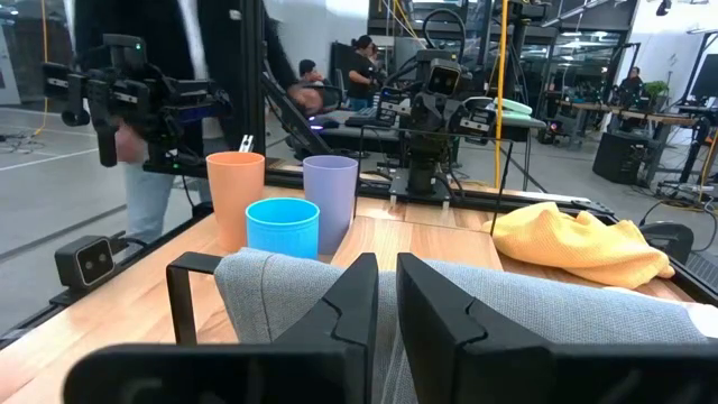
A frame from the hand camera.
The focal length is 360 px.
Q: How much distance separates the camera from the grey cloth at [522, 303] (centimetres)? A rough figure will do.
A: 10 cm
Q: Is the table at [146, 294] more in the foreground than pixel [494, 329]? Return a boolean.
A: false
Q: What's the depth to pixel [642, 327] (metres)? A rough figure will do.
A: 0.10 m
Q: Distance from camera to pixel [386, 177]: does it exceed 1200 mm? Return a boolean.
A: false
